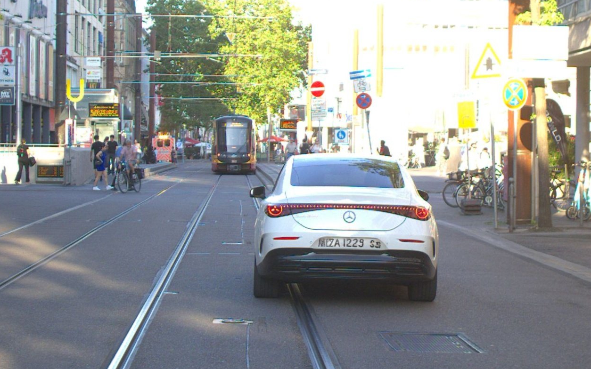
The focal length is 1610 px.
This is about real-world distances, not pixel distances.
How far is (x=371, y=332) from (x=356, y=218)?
1.75m

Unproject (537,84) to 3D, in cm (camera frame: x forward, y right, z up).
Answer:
(3005, 450, 185)

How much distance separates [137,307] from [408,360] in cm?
429

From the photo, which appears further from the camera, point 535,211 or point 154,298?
point 535,211

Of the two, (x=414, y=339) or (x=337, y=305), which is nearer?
(x=414, y=339)

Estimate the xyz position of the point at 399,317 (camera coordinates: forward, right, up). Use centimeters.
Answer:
(1478, 95, -121)

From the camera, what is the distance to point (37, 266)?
20.3 meters

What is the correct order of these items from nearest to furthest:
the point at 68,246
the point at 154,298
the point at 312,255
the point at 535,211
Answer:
the point at 312,255 → the point at 154,298 → the point at 68,246 → the point at 535,211

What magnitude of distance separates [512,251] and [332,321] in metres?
11.1

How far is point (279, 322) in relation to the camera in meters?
14.2

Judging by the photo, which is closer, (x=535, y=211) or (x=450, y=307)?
(x=450, y=307)

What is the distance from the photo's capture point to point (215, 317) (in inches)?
568

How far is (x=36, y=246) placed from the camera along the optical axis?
79.2 feet

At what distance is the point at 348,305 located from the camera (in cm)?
1580

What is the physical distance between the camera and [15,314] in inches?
575

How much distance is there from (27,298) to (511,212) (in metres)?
23.6

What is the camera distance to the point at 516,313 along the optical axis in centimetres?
1551

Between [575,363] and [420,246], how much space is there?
325cm

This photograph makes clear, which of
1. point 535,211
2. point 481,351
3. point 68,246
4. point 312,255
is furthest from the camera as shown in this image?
point 535,211

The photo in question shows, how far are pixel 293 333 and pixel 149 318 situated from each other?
1.73 metres

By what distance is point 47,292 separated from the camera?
16727 mm

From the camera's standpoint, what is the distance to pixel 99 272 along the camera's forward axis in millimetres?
19374

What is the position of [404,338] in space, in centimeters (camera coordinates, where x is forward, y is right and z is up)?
(1333, 90, -126)
